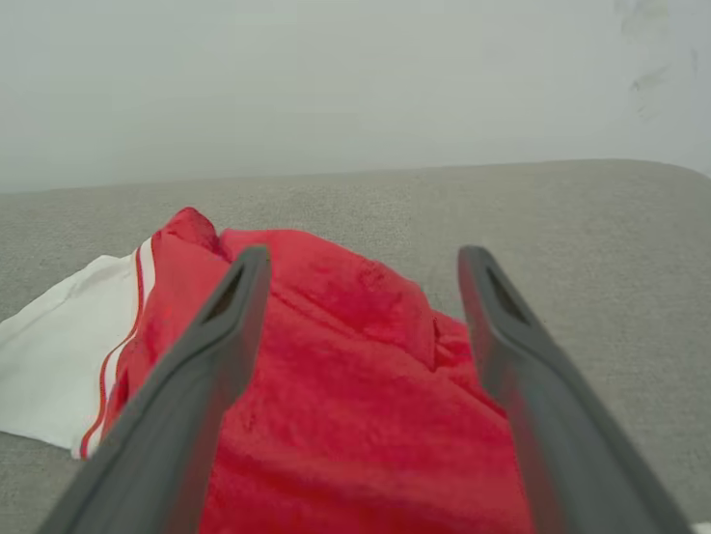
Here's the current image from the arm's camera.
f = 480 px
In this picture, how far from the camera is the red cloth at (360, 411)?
Somewhere near 21.3 cm.
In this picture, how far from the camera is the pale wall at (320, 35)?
Somewhere near 56.2 cm.
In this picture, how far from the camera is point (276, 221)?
Somewhere near 40.6 cm.
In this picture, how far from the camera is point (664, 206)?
Somewhere near 40.2 cm.
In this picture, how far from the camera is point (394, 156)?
Somewhere near 66.1 cm.
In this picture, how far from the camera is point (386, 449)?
Somewhere near 20.3 cm.
